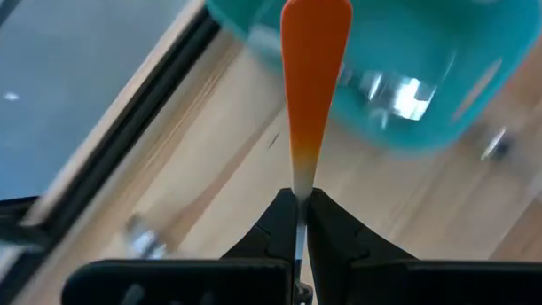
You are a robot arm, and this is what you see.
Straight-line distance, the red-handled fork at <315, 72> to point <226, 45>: 22.7 cm.
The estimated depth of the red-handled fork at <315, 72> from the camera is 7.4 cm.
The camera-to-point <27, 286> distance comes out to 28.7 cm.
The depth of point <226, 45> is 27.8 cm.
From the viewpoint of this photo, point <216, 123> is 27.5 cm away.
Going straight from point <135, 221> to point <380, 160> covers 23.7 cm.
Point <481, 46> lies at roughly 22.5 cm from the camera.
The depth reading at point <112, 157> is 28.0 cm.
